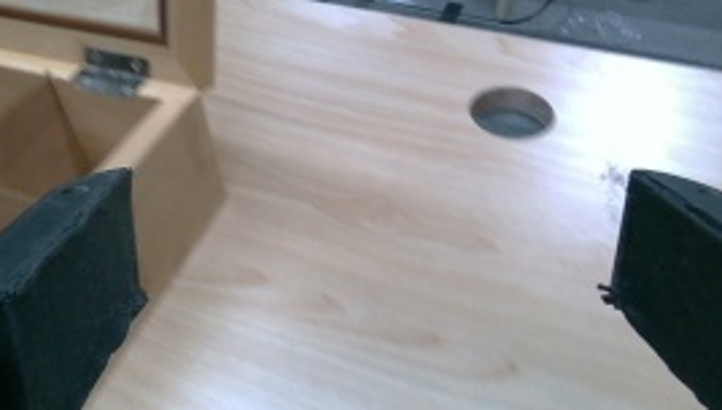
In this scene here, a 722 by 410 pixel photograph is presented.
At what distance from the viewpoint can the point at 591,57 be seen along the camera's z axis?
1.295ft

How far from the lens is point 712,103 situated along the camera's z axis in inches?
14.16

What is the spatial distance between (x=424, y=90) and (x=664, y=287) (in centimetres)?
30.3

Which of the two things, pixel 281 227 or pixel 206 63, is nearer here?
pixel 206 63

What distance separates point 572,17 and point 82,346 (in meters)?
1.80

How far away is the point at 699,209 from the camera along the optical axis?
0.260 feet

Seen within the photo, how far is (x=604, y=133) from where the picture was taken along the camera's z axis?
344 millimetres

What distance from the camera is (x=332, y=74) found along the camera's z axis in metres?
0.39

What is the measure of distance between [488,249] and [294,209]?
0.330 feet

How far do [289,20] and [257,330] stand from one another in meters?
0.27

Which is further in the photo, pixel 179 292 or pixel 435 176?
pixel 435 176

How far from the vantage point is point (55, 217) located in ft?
0.24

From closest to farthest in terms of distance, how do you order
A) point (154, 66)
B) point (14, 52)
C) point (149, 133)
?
point (149, 133)
point (154, 66)
point (14, 52)

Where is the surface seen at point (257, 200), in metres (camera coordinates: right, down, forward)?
(-0.056, -0.002, 0.315)

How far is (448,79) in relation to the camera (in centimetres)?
38.3

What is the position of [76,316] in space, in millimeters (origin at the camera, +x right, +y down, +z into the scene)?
(-36, 14, 73)

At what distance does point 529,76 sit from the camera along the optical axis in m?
0.38

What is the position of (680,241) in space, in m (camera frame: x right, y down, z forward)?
(0.043, 0.005, 0.081)

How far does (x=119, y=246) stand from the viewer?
0.08 metres

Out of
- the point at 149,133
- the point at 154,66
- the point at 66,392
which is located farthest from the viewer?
the point at 154,66

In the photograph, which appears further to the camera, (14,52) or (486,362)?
(14,52)

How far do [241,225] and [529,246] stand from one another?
0.14 m

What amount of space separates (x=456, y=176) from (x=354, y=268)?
0.08 m
